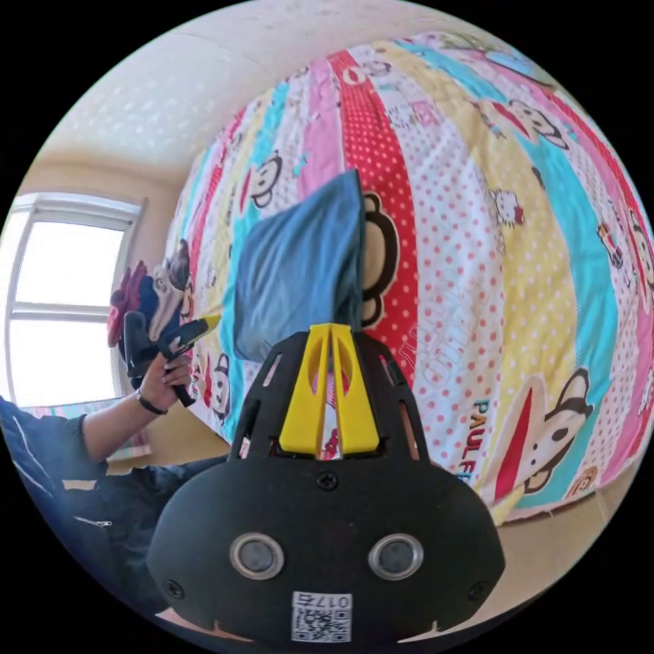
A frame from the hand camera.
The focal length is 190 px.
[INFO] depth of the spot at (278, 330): 26.5 centimetres.
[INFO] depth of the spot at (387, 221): 19.4 centimetres.
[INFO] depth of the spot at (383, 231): 19.7 centimetres.
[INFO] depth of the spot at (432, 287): 17.2 centimetres.
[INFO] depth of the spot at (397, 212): 18.6 centimetres.
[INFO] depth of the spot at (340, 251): 20.5 centimetres.
